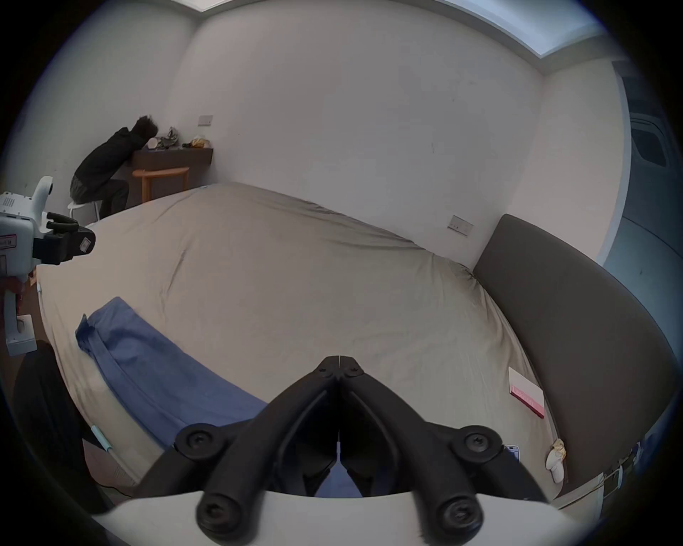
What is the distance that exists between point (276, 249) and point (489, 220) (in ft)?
4.540

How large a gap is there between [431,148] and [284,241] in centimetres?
106.5

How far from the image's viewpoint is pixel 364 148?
1123 mm

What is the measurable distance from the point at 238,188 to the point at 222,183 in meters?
0.164

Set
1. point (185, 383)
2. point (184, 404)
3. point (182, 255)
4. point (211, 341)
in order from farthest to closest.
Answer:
point (182, 255)
point (211, 341)
point (185, 383)
point (184, 404)

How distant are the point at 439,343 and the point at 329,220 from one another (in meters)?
0.893

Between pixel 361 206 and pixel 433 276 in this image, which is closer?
pixel 433 276

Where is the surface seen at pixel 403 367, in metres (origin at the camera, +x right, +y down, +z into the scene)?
(0.145, 0.223, 0.430)

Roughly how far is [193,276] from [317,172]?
1.080 m

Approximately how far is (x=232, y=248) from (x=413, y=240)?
114.5cm

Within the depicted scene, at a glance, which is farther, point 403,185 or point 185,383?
point 403,185

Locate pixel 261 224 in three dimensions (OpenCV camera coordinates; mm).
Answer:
(-356, -215, 834)

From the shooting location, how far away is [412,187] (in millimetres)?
1182

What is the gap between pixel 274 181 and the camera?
52.14 inches

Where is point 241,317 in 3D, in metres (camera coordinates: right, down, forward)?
(-0.224, 0.099, 0.410)

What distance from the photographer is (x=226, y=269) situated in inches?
20.57

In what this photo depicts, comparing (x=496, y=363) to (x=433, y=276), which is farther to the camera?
(x=433, y=276)

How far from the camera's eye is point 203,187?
107.0 cm

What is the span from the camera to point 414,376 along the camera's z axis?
41.4cm

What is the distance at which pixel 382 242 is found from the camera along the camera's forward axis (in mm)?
1118

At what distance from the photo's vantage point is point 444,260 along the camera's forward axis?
1266 mm

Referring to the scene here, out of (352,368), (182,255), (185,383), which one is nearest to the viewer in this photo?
(352,368)

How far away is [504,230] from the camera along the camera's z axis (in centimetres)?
102.2
